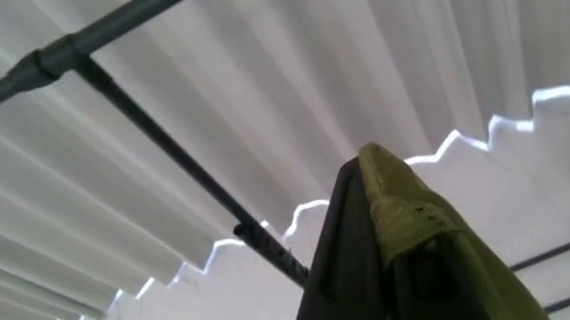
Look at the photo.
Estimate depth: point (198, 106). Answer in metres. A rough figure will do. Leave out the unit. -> 1.3
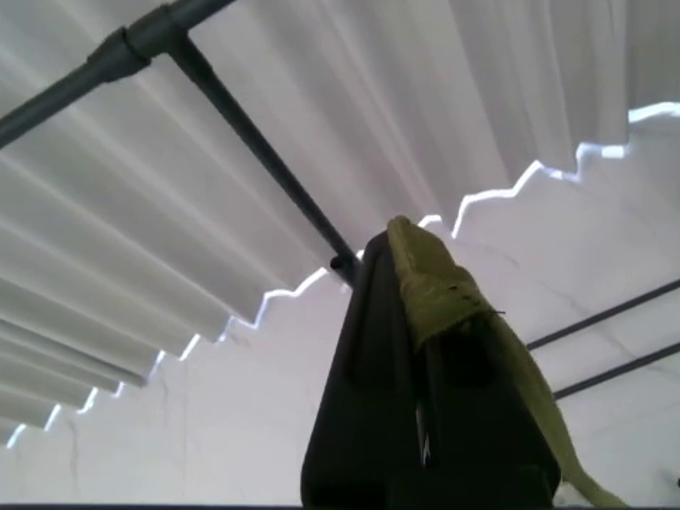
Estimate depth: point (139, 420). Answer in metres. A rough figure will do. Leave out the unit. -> 1.7
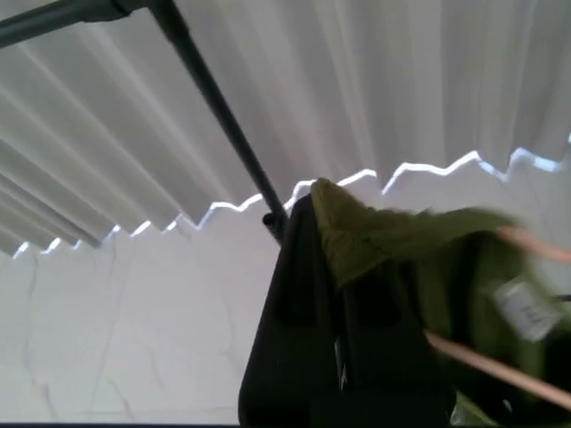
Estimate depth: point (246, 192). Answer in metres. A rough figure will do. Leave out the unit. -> 1.6
